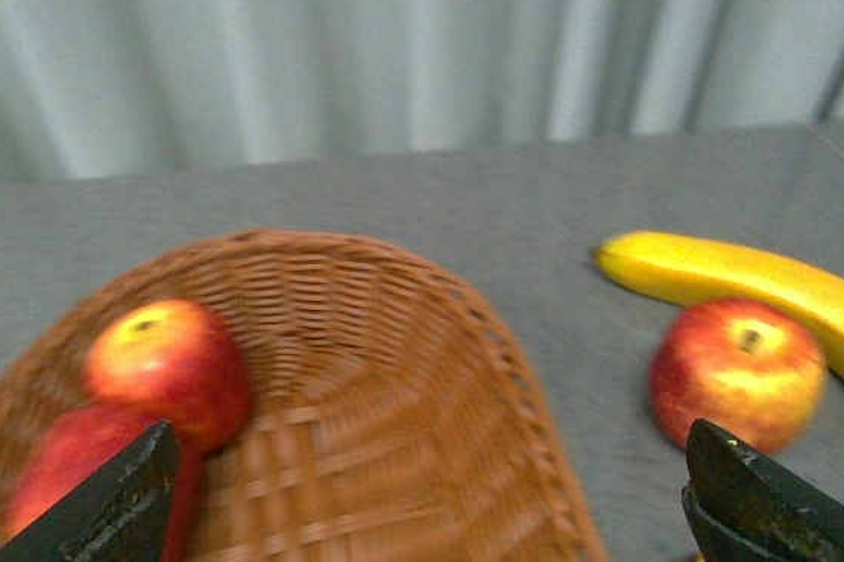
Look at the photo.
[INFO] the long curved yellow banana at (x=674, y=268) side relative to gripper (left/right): Right.
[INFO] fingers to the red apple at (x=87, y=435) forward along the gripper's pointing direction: 9.5 cm.
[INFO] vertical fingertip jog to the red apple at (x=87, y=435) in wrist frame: Down 8.8 cm.
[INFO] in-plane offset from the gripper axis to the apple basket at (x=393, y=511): Right 0.3 cm, then down 14.5 cm.
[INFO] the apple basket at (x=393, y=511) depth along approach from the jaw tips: 11.0 cm.
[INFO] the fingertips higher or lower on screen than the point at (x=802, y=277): Lower.
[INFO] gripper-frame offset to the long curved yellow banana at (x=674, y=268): Right 17.2 cm, then down 9.0 cm, then forward 24.0 cm.
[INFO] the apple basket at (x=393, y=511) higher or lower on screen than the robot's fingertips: Lower.
